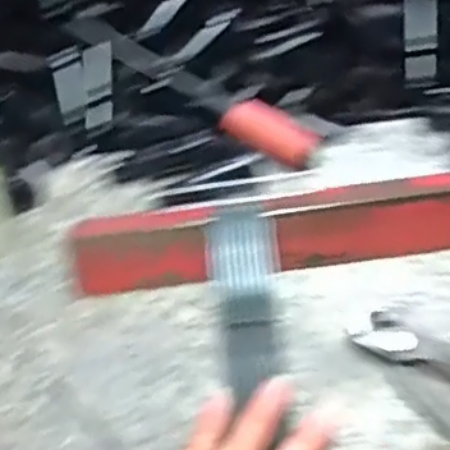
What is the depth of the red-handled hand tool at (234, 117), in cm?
46.6
